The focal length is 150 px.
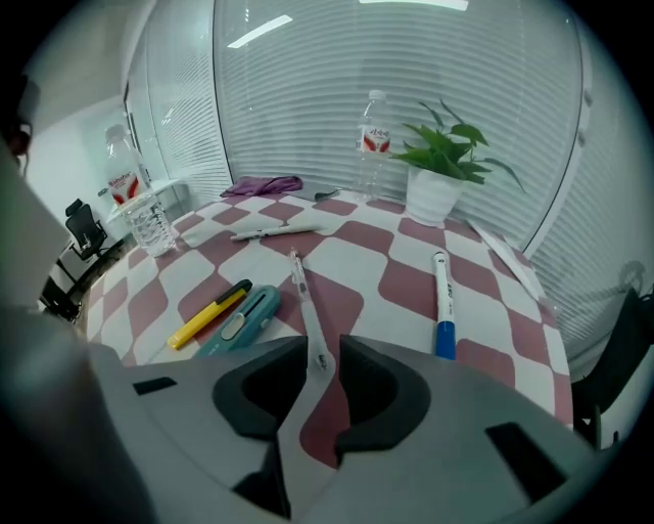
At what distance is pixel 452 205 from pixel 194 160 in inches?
46.16

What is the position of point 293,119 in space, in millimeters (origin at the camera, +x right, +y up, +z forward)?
(-93, 414, 359)

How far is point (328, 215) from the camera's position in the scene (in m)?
0.281

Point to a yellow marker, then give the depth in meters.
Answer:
(209, 315), 0.120 meters

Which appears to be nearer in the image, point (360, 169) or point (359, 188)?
point (360, 169)

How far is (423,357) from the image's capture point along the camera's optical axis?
0.066 m

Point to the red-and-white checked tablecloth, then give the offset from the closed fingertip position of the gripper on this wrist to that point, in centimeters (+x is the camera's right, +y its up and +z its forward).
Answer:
[409, 282], offset (10.2, 2.6, 5.4)

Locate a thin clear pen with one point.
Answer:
(301,291)

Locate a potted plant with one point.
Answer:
(434,169)

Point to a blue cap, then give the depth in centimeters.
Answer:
[446, 341], 9.7 centimeters

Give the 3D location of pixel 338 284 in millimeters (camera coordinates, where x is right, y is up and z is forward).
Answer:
(14, -26, 162)

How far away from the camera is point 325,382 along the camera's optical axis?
93 millimetres

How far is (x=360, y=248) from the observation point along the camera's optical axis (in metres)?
0.208

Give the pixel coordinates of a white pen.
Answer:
(272, 232)

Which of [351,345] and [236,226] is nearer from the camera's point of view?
[351,345]

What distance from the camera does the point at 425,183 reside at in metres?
0.209

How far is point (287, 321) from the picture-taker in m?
0.130

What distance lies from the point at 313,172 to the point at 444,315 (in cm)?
48.2

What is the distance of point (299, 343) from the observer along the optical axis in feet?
0.294

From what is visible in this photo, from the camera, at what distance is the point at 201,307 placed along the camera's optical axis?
0.440 feet

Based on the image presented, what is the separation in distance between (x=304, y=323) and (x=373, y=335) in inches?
2.38

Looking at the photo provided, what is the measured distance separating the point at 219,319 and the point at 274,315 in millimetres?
56

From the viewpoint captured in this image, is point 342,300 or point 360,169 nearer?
point 342,300
